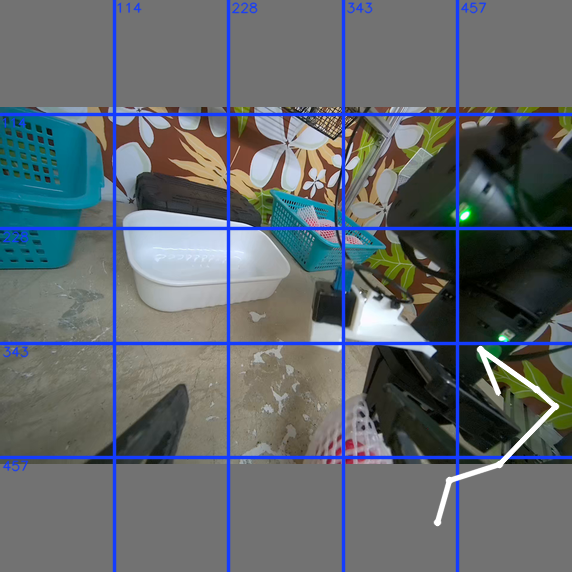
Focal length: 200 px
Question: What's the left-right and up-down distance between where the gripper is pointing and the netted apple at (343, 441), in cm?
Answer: 4.8cm right, 9.5cm down

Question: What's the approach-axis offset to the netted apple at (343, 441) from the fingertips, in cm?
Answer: 3.0cm

